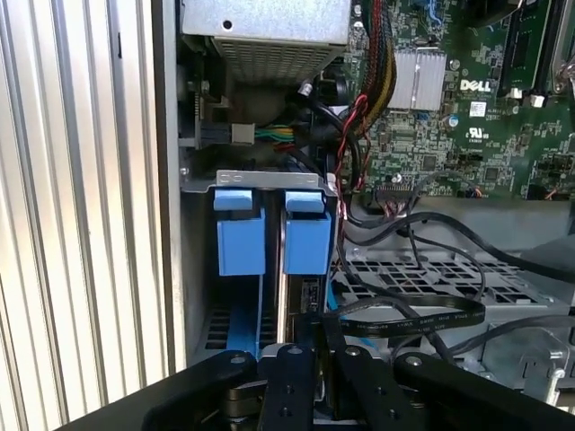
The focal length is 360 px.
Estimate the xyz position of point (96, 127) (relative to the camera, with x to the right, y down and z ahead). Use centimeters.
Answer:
(-15.7, -7.6, 29.1)

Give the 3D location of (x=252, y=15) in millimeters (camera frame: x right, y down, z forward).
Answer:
(-13, -76, 130)

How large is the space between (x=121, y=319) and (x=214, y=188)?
9.51 inches

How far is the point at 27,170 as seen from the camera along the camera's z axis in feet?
0.959

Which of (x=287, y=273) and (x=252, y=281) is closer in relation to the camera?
(x=287, y=273)

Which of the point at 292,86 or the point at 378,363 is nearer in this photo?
the point at 378,363

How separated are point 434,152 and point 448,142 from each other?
0.014 meters

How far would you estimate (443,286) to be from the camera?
0.891 ft

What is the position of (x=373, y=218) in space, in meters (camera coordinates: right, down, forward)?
(0.075, -0.001, 0.307)

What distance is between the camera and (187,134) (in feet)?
0.489

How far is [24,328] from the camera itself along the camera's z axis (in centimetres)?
32.3

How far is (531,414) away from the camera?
0.076 metres

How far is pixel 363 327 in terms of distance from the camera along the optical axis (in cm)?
16.4

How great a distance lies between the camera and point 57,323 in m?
0.326

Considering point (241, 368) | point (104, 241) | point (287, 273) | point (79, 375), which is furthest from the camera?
point (79, 375)

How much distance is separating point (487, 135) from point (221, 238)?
0.255 meters

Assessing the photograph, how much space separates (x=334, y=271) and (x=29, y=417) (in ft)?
1.090

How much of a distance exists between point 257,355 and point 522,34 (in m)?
0.302

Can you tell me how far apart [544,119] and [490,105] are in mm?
53

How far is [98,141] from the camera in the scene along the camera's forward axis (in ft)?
0.965

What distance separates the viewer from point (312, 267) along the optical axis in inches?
6.53

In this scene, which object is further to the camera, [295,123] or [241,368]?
[295,123]

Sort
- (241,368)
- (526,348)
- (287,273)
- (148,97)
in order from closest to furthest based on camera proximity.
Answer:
1. (241,368)
2. (287,273)
3. (526,348)
4. (148,97)
